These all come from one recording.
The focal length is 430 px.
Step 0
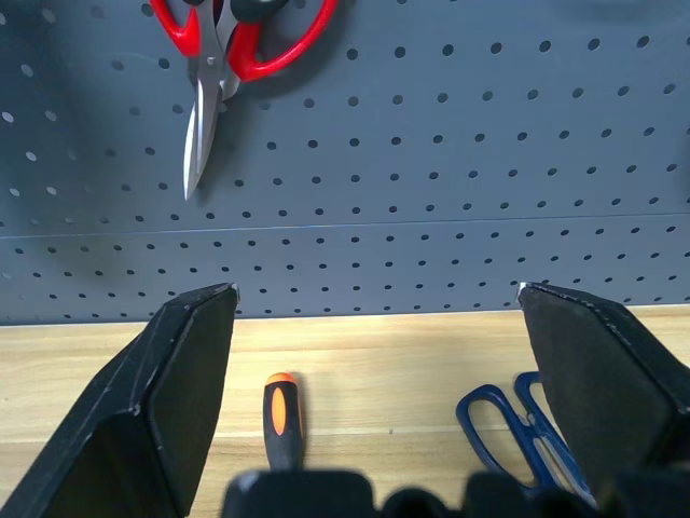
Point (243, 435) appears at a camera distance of 277 millimeters.
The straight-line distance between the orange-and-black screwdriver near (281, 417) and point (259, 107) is 182 millimeters.
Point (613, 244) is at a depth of 294 millimeters.
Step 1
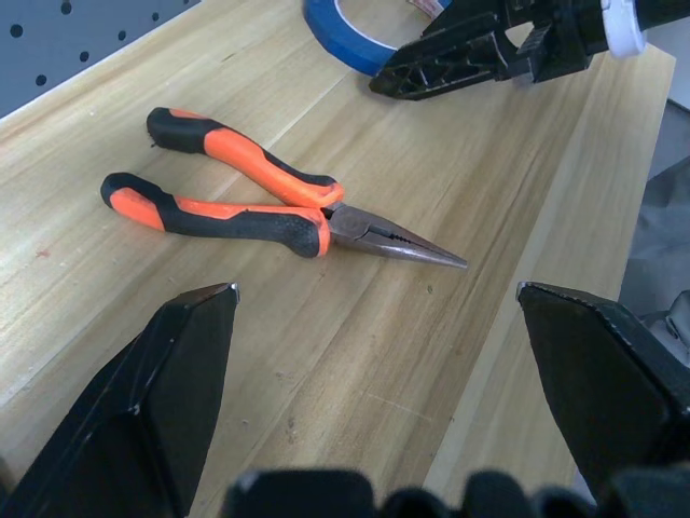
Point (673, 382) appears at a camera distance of 60 millimeters.
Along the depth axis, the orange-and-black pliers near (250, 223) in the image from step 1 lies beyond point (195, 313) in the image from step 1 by 98 millimeters.
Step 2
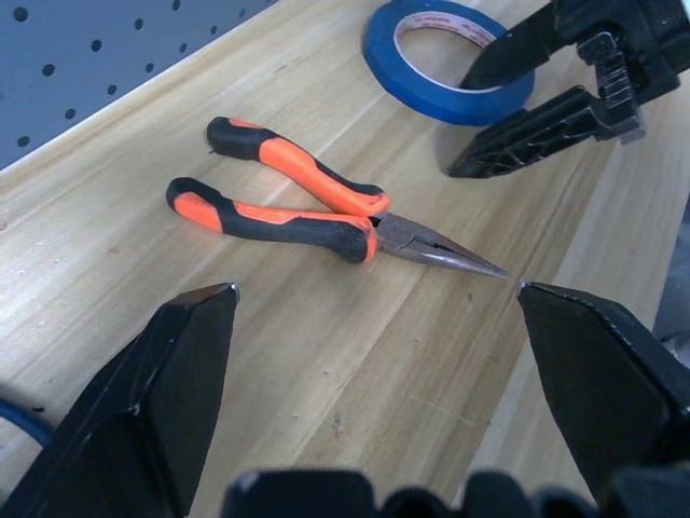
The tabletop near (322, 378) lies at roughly 172 millimeters from the camera.
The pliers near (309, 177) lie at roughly 203 millimeters from the camera.
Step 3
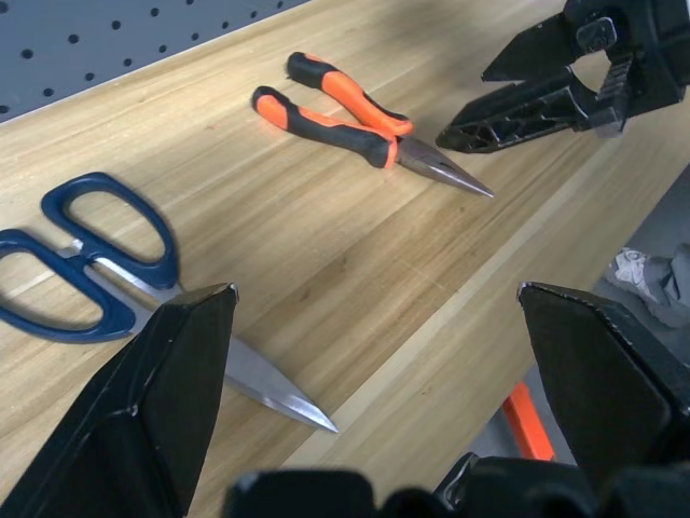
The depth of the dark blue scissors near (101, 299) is 190 millimeters.
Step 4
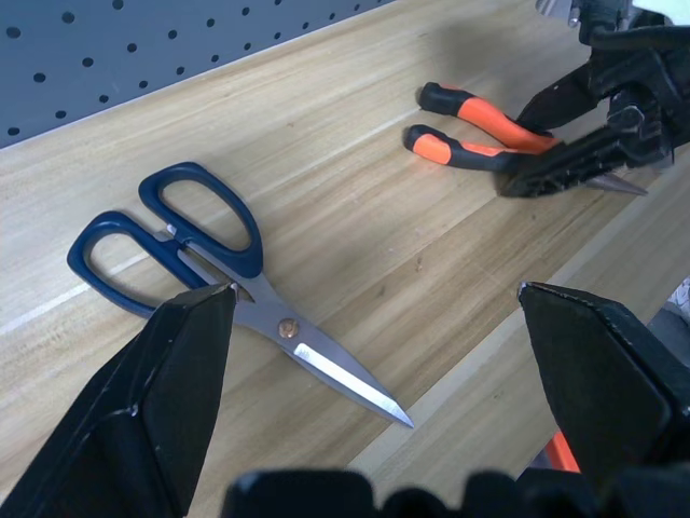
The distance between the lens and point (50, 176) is 223 millimeters.
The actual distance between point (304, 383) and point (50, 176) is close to 173 millimeters.
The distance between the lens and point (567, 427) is 84 millimeters.
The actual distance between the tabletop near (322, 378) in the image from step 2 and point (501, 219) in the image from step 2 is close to 129 millimeters.
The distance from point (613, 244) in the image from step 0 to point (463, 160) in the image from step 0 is 136 millimeters.
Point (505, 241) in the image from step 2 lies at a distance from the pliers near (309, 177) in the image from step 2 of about 106 millimeters.
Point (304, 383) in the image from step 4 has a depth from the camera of 195 millimeters.
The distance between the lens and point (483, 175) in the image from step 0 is 257 millimeters.
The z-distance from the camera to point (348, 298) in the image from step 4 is 218 millimeters.
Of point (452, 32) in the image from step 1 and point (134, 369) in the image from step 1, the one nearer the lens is point (134, 369) in the image from step 1.
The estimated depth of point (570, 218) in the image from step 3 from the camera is 270 millimeters.
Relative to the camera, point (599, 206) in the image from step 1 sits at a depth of 242 millimeters.
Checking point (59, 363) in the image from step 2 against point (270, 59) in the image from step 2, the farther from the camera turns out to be point (270, 59) in the image from step 2.
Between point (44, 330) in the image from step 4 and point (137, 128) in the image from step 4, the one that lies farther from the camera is point (137, 128) in the image from step 4.
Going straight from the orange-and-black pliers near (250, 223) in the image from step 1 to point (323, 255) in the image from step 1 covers 36 millimeters.
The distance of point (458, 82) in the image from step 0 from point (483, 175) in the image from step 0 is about 62 millimeters.
